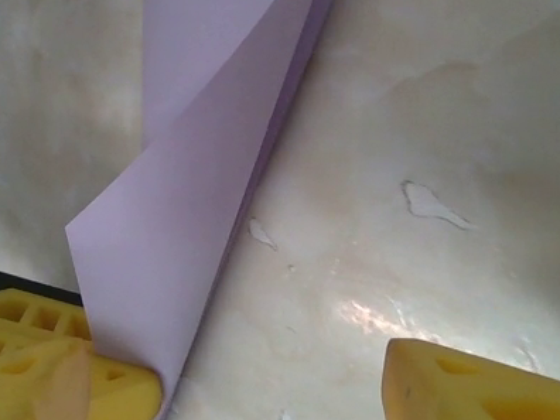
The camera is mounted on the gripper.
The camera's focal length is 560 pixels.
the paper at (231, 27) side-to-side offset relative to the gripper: 0.1 cm to the left.
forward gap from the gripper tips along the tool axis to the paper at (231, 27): 9.1 cm.
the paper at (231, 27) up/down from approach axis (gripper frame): 3.6 cm up.
